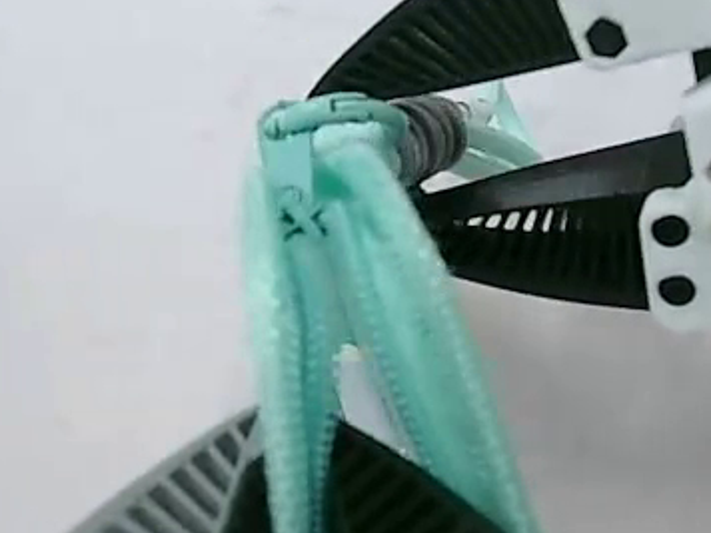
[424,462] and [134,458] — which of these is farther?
[134,458]

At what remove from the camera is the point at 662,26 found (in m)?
0.129

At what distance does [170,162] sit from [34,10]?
0.304ft

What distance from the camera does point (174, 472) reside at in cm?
11.4

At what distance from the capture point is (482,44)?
0.505ft

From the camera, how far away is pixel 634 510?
28.9 cm

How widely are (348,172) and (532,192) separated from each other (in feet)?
0.172

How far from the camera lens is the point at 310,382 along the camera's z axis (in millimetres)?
124

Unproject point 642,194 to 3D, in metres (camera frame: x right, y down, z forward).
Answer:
(0.049, -0.012, 0.154)

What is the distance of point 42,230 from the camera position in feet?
1.246

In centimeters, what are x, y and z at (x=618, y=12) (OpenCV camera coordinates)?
(3.8, -3.7, 13.2)

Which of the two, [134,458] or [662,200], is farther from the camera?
[134,458]

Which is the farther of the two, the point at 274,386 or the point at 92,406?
the point at 92,406

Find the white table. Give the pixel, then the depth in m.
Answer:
(4, 186), 0.387 m

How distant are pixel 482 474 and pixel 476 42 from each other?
75 millimetres

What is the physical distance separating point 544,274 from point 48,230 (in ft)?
0.881

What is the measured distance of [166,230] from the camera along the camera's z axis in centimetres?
35.5

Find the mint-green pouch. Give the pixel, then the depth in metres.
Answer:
[382, 328], 0.125 metres

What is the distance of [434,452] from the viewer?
0.399ft
